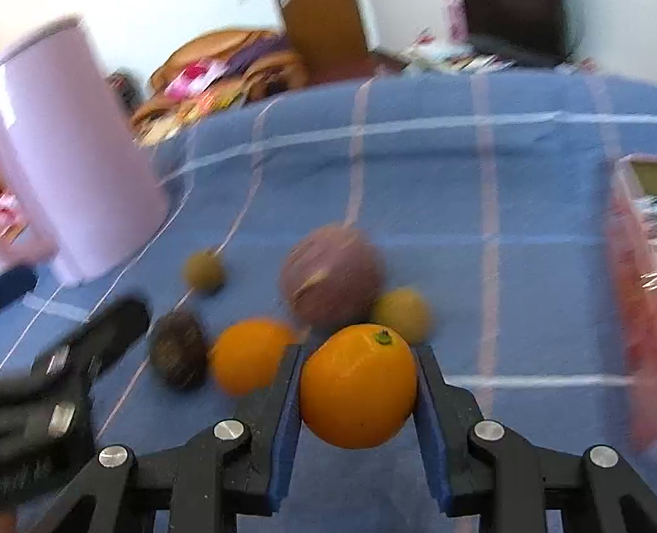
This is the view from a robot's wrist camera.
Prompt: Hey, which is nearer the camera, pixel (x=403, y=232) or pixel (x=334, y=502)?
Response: Pixel (x=334, y=502) is nearer the lens.

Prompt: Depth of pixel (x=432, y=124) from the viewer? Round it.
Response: Looks like 25 cm.

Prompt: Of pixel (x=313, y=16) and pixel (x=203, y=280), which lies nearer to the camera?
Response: Pretty sure it's pixel (x=203, y=280).

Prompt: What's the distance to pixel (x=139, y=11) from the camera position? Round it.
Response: 308 cm from the camera.

